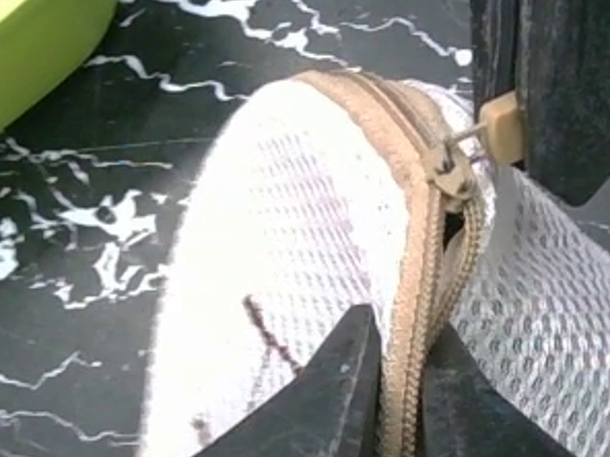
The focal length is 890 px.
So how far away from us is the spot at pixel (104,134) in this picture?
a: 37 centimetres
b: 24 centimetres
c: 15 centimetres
a
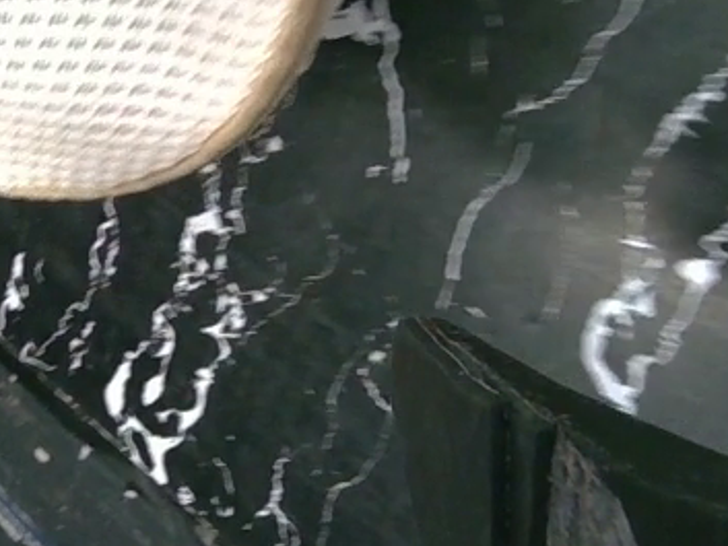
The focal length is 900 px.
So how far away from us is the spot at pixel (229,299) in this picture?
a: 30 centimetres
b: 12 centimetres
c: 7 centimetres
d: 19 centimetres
a
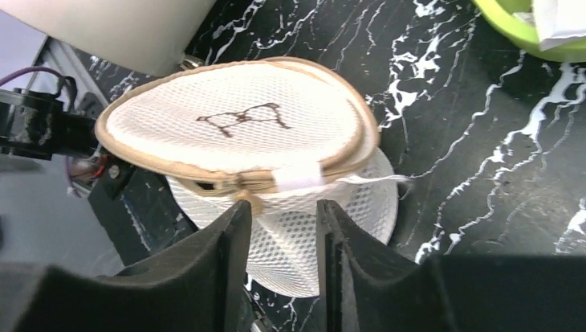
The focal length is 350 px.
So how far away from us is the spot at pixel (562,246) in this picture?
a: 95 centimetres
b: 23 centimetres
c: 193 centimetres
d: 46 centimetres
b
